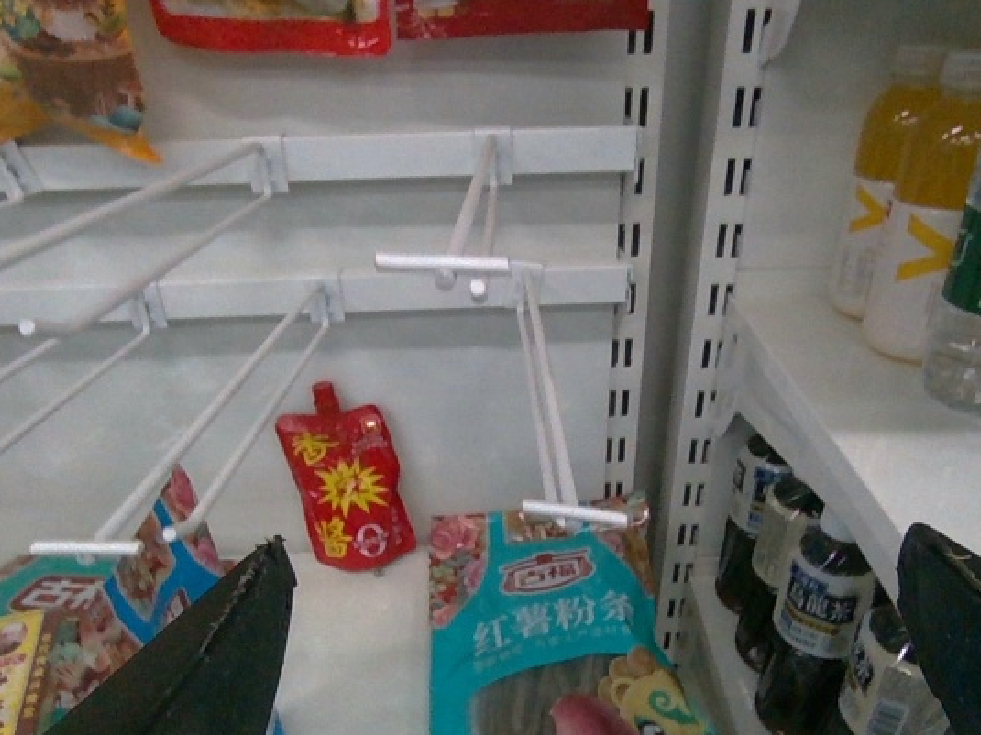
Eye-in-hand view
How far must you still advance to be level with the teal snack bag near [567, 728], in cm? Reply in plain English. Looking down the gripper's axis, the fingertips are behind the teal snack bag near [567, 728] by 22.0 cm.
